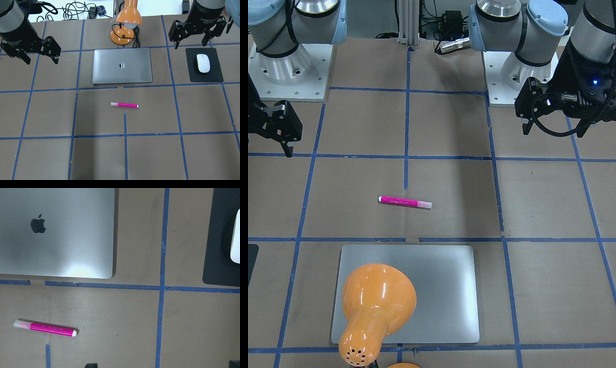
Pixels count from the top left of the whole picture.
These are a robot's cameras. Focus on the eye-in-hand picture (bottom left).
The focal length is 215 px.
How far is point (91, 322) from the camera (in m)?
0.473
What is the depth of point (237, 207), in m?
0.437
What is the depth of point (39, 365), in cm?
48.9
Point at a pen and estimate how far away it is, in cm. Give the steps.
Location: (45, 328)
Edges: (14, 323), (76, 333)
Apparent size = √((76 - 14)² + (333 - 323)²) = 63 px
Real size ≈ 13.9 cm
Distance from the camera = focal length × real size / apparent size = 215 × 13.9 / 63 = 47.4 cm
